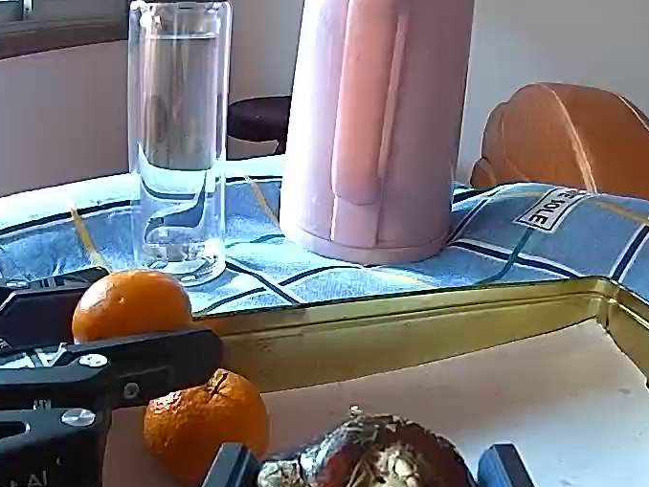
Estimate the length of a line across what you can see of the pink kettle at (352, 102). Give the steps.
True span ≈ 12.3 cm
Opposite edges: (292, 95), (461, 115)
Span in the image = √((461 − 292)² + (115 − 95)²) = 170 px
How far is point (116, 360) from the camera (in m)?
0.141
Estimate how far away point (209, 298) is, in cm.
35.4
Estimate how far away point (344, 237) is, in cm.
42.0
